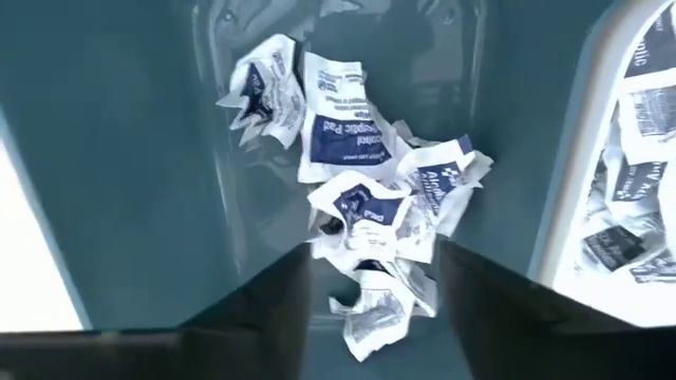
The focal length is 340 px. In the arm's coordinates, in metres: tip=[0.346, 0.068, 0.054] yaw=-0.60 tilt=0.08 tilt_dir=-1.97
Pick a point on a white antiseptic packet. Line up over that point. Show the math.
White antiseptic packet: at (370, 206)
Spot straight below the gripper: (366, 218)
Offset right in the image ≈ 0.000 m
Offset up in the image ≈ 0.005 m
Image right, in the arm's axes = (cos(yaw), sin(yaw)) = (cos(-0.60), sin(-0.60)) = (0.825, -0.565)
Image up, in the arm's axes = (-sin(yaw), cos(yaw)) = (0.565, 0.825)
Move = offset right × image right + offset up × image up = 0.000 × (0.825, -0.565) + 0.005 × (0.565, 0.825) = (0.003, 0.004) m
Target = tip + move = (0.346, 0.068) + (0.003, 0.004) = (0.349, 0.072) m
Length of the move = √(0.003² + 0.004²) = 0.005 m
Lined up already (within 0.02 m)? 0.005 < 0.02, so yes
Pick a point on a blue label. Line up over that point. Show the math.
Blue label: at (345, 138)
Spot straight below the gripper: (366, 218)
Offset right in the image ≈ -0.008 m
Offset up in the image ≈ 0.030 m
Image right, in the arm's axes = (cos(yaw), sin(yaw)) = (cos(-0.60), sin(-0.60)) = (0.825, -0.565)
Image up, in the arm's axes = (-sin(yaw), cos(yaw)) = (0.565, 0.825)
Move = offset right × image right + offset up × image up = -0.008 × (0.825, -0.565) + 0.030 × (0.565, 0.825) = (0.010, 0.029) m
Target = tip + move = (0.346, 0.068) + (0.010, 0.029) = (0.356, 0.097) m
Length of the move = √(0.010² + 0.029²) = 0.031 m
Lined up already (within 0.02 m)? 0.031 ≥ 0.02, so no
